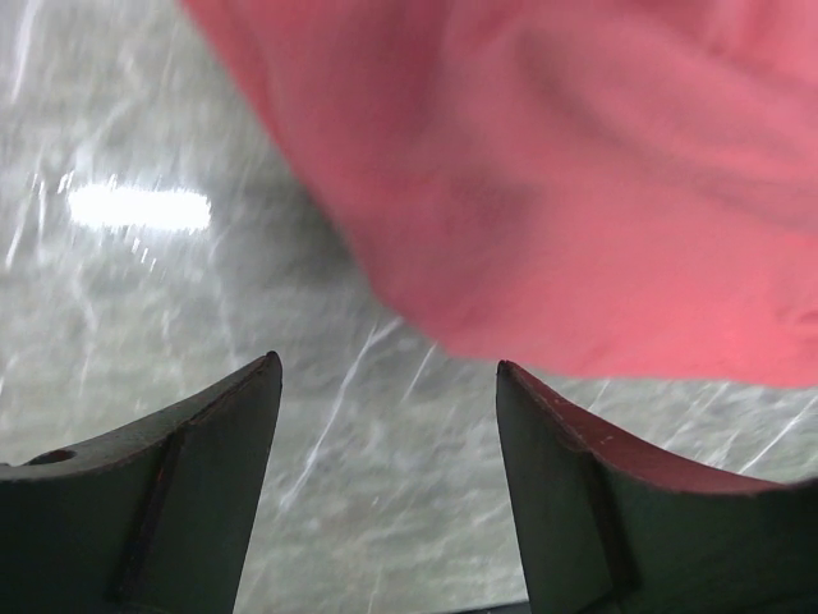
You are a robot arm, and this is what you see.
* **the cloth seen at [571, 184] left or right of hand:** right
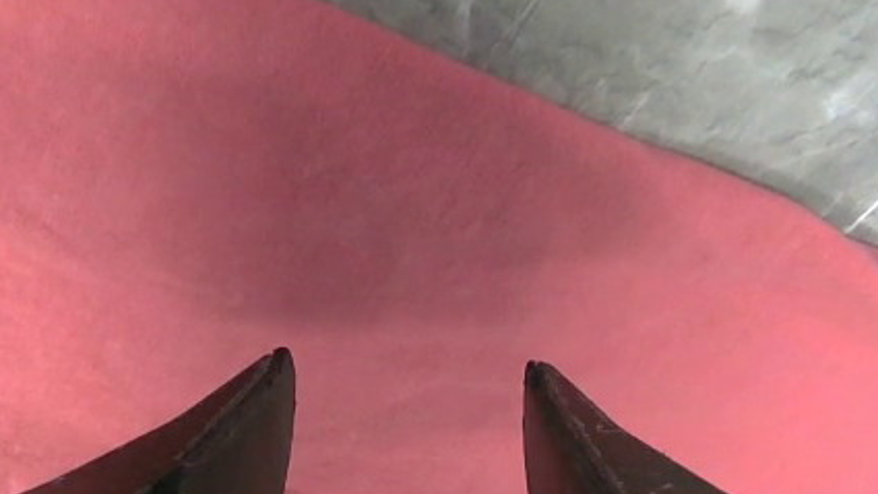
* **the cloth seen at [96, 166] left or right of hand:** left
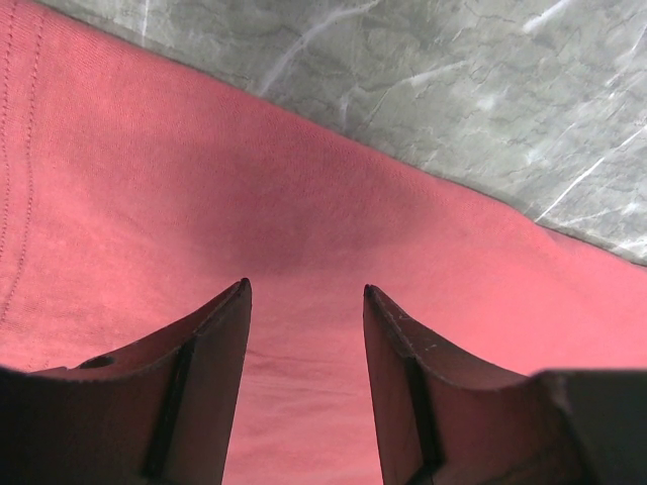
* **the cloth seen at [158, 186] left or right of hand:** left
